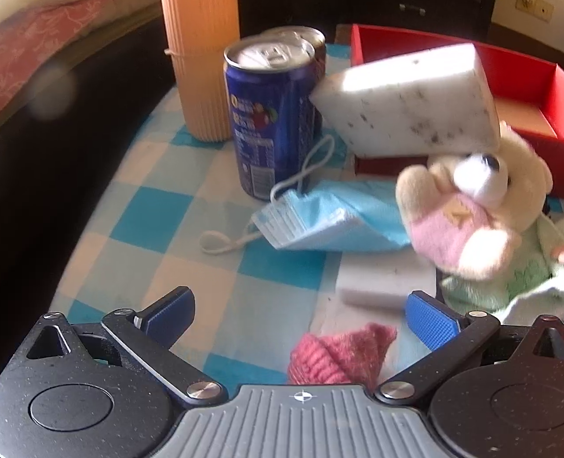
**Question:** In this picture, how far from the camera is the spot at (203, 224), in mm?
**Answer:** about 235 mm

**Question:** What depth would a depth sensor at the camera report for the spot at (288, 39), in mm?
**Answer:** about 180 mm

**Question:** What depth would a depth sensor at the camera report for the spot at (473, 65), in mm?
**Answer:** about 109 mm

